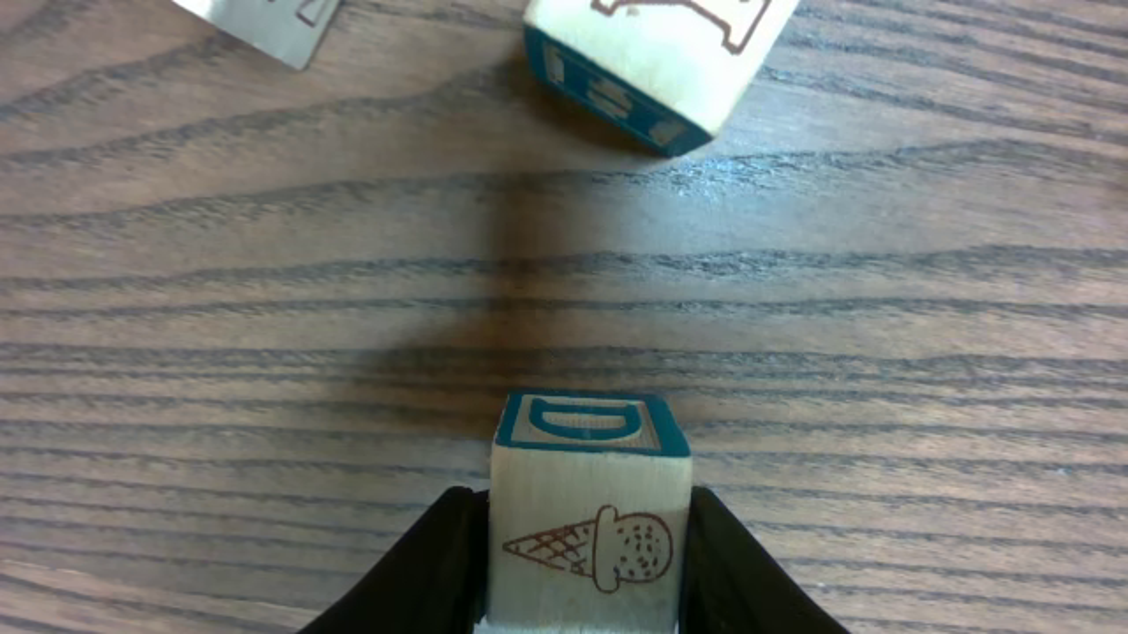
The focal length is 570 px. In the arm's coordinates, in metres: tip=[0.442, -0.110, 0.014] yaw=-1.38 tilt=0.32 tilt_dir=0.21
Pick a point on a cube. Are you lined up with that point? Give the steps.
Cube: at (589, 464)
Going straight down, the gripper lands at: (561, 520)
Error right in the image: about 0.004 m
Error up in the image: about 0.015 m
Image right, in the arm's axes = (cos(yaw), sin(yaw)) = (cos(-1.38), sin(-1.38)) = (0.190, -0.982)
Image up, in the arm's axes = (-sin(yaw), cos(yaw)) = (0.982, 0.190)
Move = error right * image right + error up * image up = 0.004 * (0.190, -0.982) + 0.015 * (0.982, 0.190) = (0.015, -0.001) m
New position = tip + move = (0.442, -0.110) + (0.015, -0.001) = (0.457, -0.111) m
Distance to move = sqrt(0.015^2 + (-0.001)^2) = 0.015 m
Lined up (within 0.02 m)? 0.015 < 0.02, so yes
